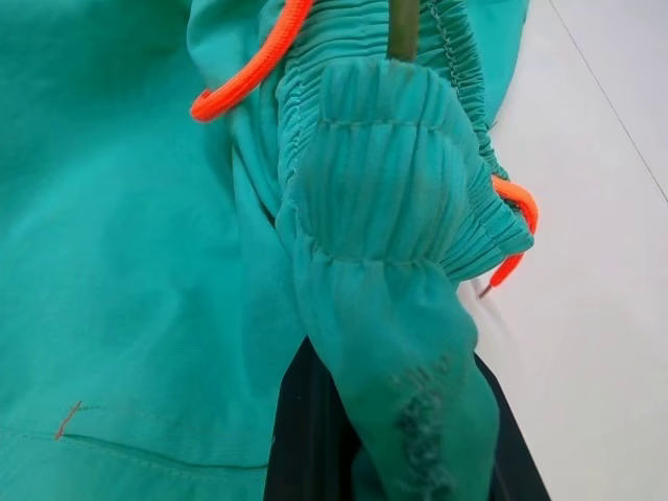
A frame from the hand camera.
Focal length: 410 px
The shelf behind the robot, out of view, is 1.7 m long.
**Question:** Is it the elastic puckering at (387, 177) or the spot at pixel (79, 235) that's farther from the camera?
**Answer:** The spot at pixel (79, 235)

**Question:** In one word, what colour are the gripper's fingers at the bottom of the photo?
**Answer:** Black

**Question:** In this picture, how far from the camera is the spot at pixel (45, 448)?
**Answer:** 0.089 m

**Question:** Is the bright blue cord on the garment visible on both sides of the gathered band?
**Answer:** Yes, but the cord is orange.

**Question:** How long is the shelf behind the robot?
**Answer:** 1.7 m

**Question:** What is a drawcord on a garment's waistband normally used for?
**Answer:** Tightening the waist

